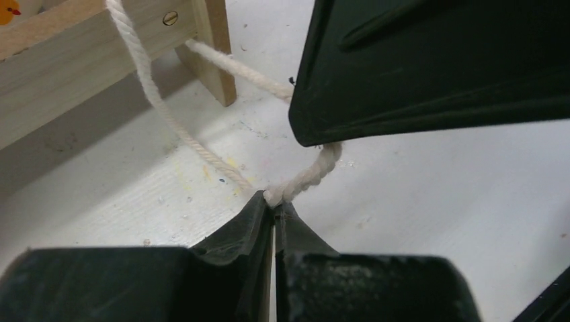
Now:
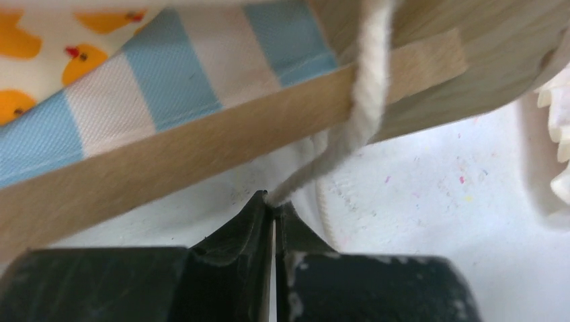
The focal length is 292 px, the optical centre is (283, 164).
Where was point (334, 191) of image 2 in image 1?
[245, 129]
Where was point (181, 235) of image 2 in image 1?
[132, 188]
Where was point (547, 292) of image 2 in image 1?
[482, 158]
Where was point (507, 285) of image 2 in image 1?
[437, 161]
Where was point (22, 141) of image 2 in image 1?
out of view
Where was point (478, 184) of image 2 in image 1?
hidden
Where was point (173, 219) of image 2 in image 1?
[124, 179]
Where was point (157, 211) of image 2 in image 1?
[112, 177]
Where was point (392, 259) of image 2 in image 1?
on the gripper
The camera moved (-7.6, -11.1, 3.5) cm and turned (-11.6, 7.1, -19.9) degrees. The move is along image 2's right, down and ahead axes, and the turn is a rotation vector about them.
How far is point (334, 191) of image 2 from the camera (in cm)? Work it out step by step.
Match in image 1: (245, 129)
Lens distortion: small
With the camera's turn undone = (245, 129) rotated by (11.6, -7.1, 19.9) degrees = (231, 48)
Parallax in y = 48 - 191 = -143 px
Pixels from centre = 48 - 164 = -116 px
Depth = (focal length × move down - pixels from centre × move ahead) / parallax = (292 × (-11.1) - (-116) × 3.5) / (-143) = (-3241.2 - (-406)) / (-143) = -2835.2 / (-143) = 19.8 cm
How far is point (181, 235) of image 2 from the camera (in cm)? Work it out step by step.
Match in image 1: (132, 188)
Lens distortion: small
With the camera's turn undone = (132, 188) rotated by (11.6, -7.1, 19.9) degrees = (91, 64)
Parallax in y = 64 - 235 = -171 px
Pixels from centre = 64 - 164 = -100 px
Depth = (focal length × move down - pixels from centre × move ahead) / parallax = (292 × (-11.1) - (-100) × 3.5) / (-171) = (-3241.2 - (-350)) / (-171) = -2891.2 / (-171) = 16.9 cm
